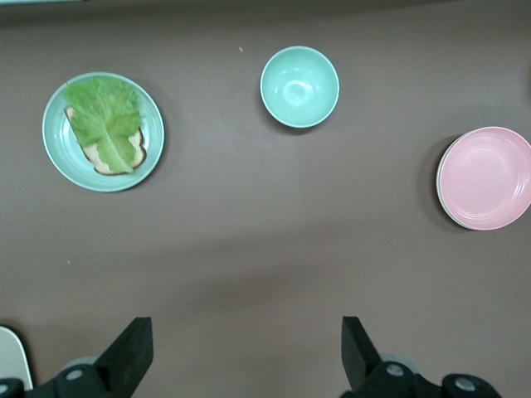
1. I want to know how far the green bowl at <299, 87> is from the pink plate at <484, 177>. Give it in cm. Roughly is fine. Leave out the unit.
40
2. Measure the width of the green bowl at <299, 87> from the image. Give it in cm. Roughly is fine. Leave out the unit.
14
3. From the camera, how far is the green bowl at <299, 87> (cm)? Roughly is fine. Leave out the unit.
58
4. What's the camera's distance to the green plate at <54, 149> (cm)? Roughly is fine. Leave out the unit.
55
